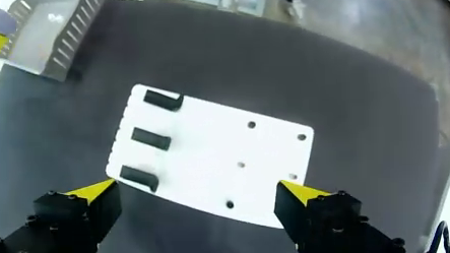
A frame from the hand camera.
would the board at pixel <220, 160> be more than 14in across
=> no
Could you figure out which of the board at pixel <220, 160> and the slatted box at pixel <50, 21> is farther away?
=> the slatted box
